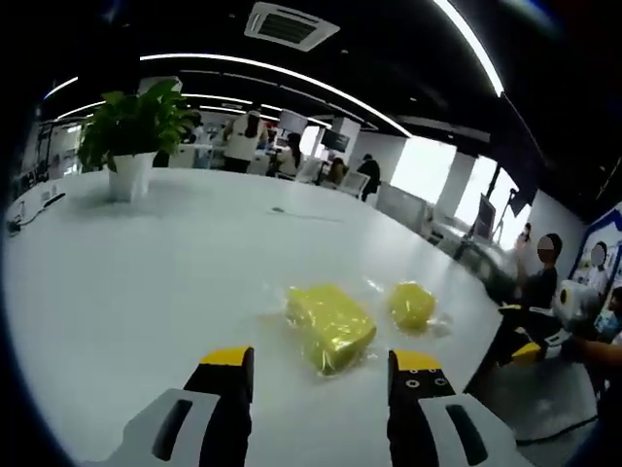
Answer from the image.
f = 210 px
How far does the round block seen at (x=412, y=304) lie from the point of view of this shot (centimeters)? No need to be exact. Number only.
28
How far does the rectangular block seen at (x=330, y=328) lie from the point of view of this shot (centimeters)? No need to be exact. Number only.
19
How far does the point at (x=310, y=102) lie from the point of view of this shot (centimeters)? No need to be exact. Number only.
483
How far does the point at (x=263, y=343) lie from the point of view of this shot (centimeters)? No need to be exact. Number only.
19
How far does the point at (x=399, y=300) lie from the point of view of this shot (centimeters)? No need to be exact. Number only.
29
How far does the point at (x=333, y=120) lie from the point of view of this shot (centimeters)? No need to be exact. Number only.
553
